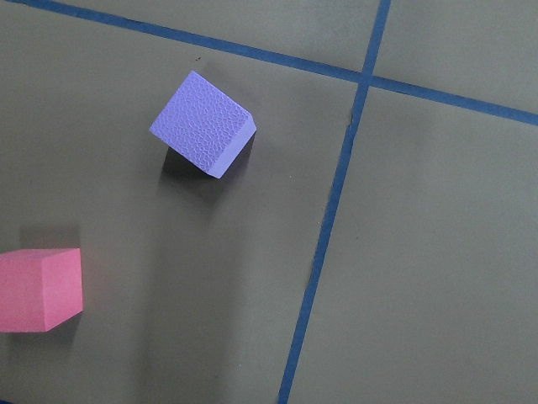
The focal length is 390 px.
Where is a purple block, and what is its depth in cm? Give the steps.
Location: (203, 124)
Edge pixels: (170, 99), (239, 152)
Apparent span = √((239 − 170)² + (152 − 99)²) = 87 px
Actual span ≈ 7.3 cm
Depth = focal length × actual span ÷ apparent span = 390 × 7.3 ÷ 87 = 32.7 cm
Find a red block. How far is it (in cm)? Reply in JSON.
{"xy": [39, 289], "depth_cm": 31.2}
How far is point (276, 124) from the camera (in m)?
0.368
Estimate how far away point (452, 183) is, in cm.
35.9
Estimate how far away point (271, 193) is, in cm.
36.9
